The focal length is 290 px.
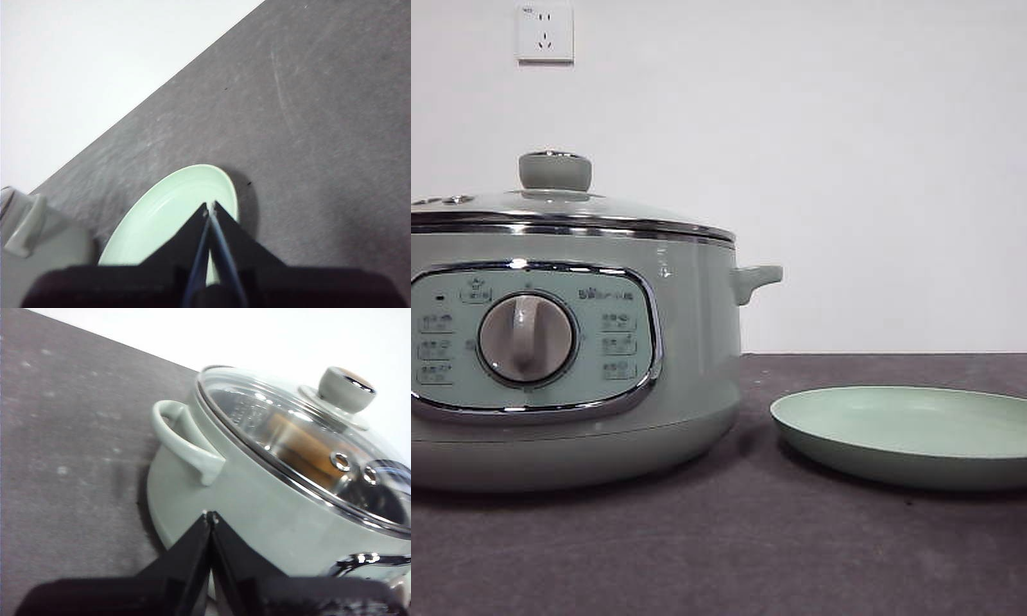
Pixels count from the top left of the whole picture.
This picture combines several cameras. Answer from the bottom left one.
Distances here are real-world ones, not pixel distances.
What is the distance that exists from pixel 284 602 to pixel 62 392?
43.8 cm

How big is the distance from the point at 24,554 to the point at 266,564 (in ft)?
0.66

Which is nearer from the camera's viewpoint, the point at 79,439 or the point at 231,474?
the point at 231,474

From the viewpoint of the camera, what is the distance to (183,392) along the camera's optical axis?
621 millimetres

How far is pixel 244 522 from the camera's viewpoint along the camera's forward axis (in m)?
0.19

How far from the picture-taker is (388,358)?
827 mm

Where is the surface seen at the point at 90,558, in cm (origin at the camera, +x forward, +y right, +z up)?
(23.1, -9.5, -7.6)

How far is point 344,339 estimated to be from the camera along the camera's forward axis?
0.82 metres

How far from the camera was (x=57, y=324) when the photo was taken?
61.6 centimetres

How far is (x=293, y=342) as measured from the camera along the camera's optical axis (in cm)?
81.4

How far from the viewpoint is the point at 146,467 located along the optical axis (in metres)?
0.35

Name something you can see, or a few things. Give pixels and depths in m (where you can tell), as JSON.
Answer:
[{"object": "pot", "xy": [237, 500], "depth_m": 0.193}, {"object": "yellow-orange corn", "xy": [308, 452]}]

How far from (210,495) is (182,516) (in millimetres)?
36

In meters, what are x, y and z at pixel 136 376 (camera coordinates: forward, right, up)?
(0.581, -0.145, 0.171)

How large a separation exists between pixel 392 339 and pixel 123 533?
0.89m

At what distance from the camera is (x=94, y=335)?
0.66 m

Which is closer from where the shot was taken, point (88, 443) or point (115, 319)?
point (88, 443)

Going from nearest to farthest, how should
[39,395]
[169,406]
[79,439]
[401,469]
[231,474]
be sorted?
1. [231,474]
2. [169,406]
3. [401,469]
4. [79,439]
5. [39,395]
